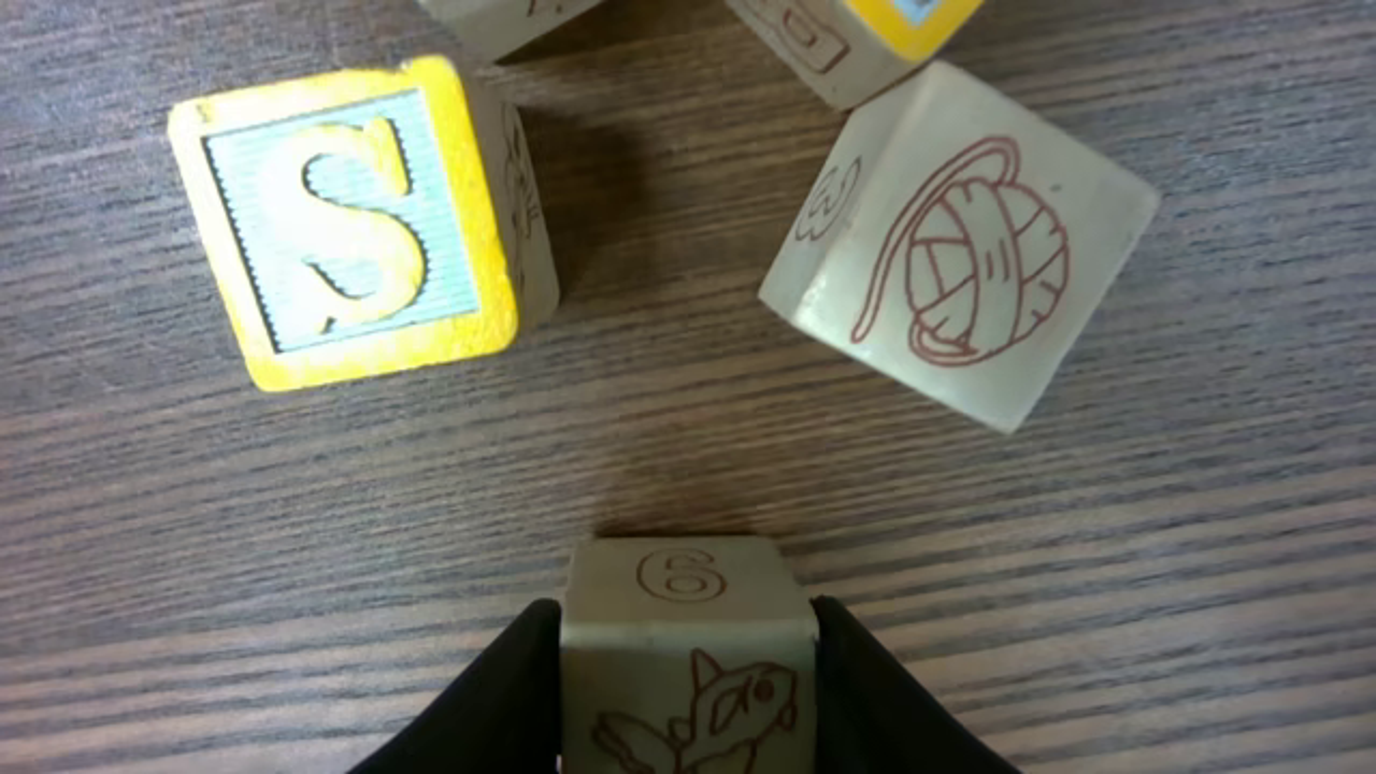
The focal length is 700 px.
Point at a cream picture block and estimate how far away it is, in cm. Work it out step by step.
Position in the image: (953, 256)
Edge pixels: (878, 369), (1033, 116)
Size in pixels = √((1033 - 878)² + (369 - 116)²) = 297 px
Physical size ≈ 3.0 cm
Depth = focal length · physical size / size in pixels = 700 · 3.0 / 297 = 7.1 cm
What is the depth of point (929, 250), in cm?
7.3
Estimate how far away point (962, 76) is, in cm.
6.9
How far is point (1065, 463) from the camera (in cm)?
11.1
